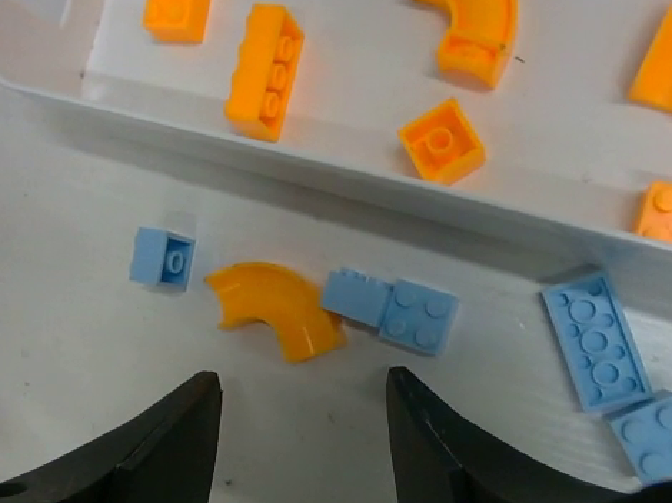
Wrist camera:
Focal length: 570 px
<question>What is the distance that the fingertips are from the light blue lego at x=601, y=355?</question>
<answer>around 7.4 cm</answer>
